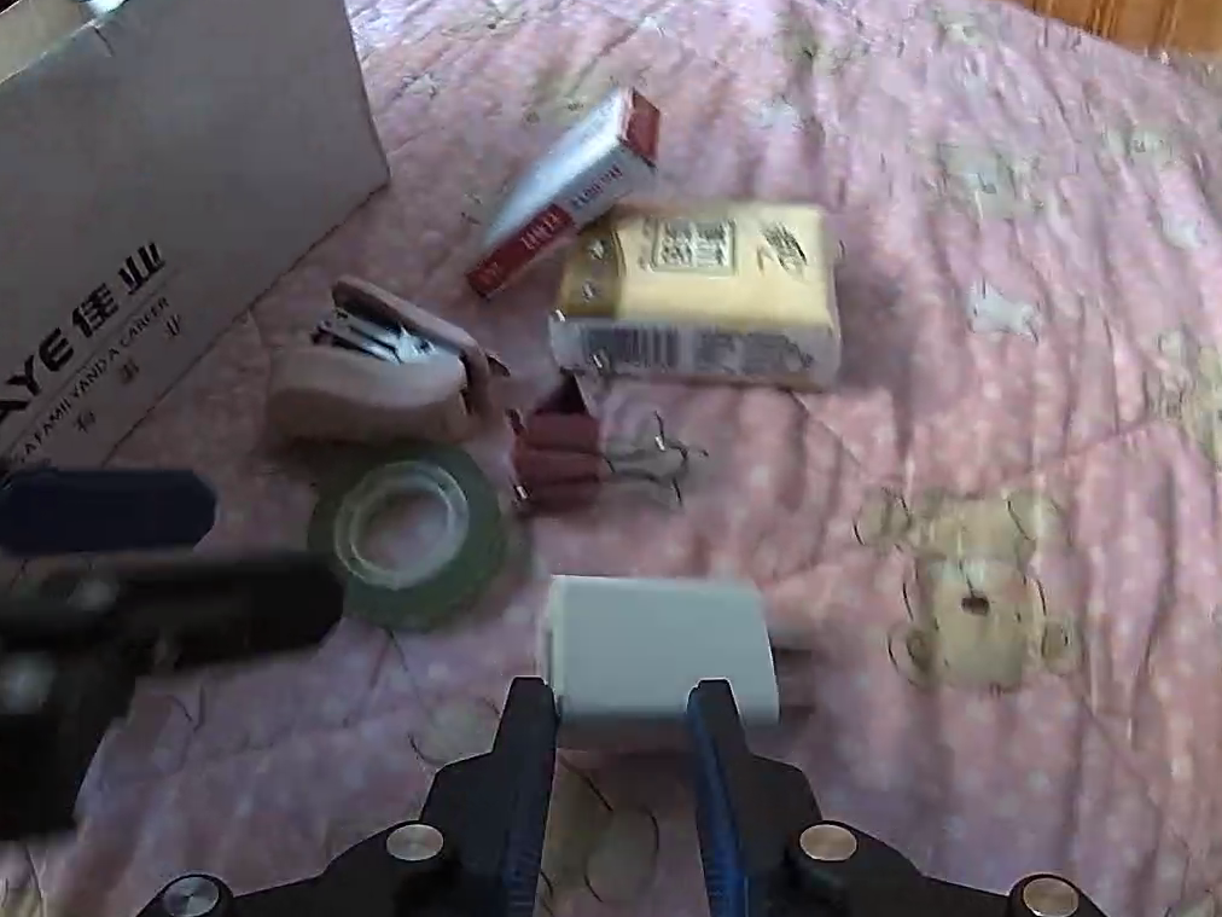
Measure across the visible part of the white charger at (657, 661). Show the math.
Real span: about 4.2 cm
Edge pixels: (537, 661), (774, 661)
Span in the image = 774 - 537 = 237 px
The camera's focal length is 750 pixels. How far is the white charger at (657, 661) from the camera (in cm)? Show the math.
Distance from the camera = focal length * real span / span in the image = 750 * 4.2 / 237 = 13.3 cm
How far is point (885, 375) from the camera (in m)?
0.20
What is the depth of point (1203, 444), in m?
0.18
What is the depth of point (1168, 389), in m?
0.19
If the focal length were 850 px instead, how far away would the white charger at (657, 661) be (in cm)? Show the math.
Distance from the camera = focal length * real span / span in the image = 850 * 4.2 / 237 = 15.1 cm
